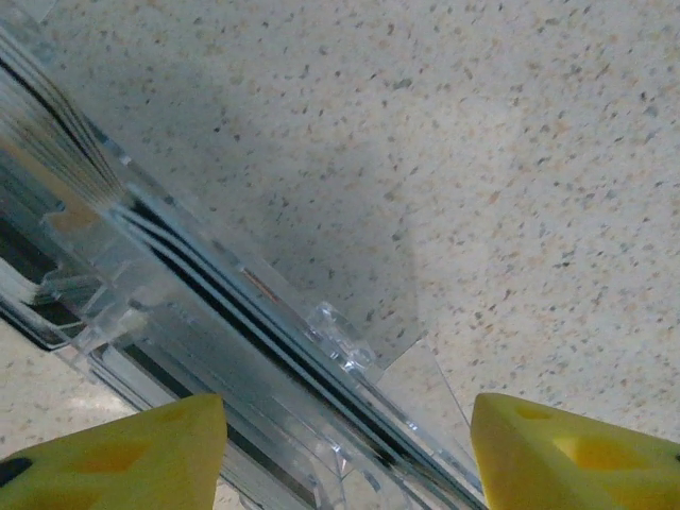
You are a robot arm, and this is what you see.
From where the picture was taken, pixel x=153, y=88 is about 16.3 centimeters away.
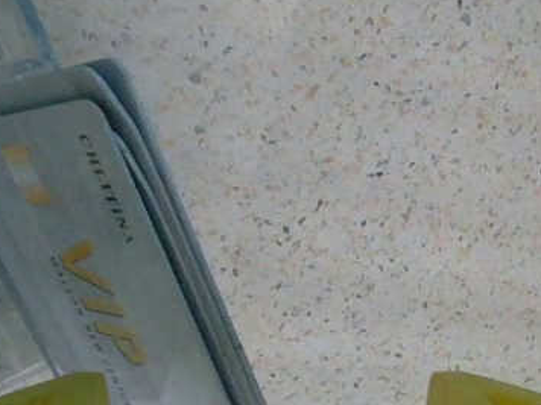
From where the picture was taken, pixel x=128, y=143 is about 7.9 centimeters away.
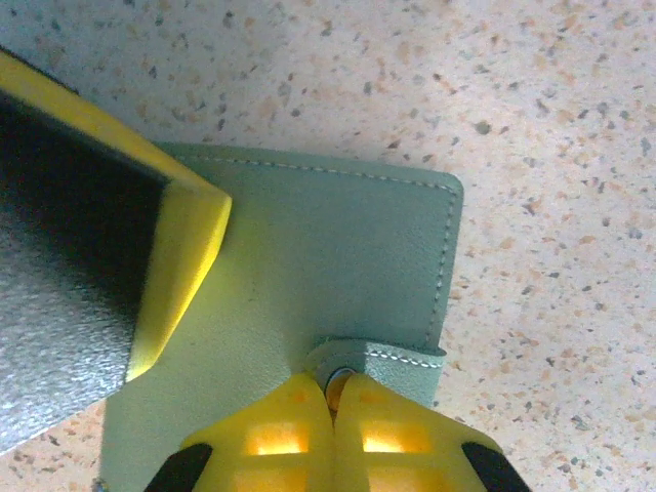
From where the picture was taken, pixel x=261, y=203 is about 10.1 centimeters away.
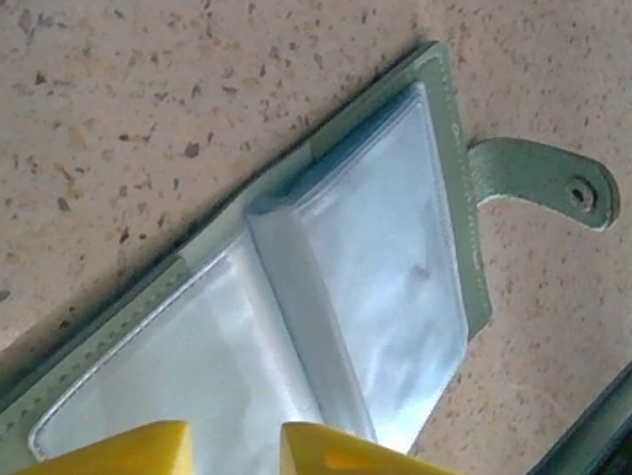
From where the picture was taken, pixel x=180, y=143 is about 13.9 centimeters away.
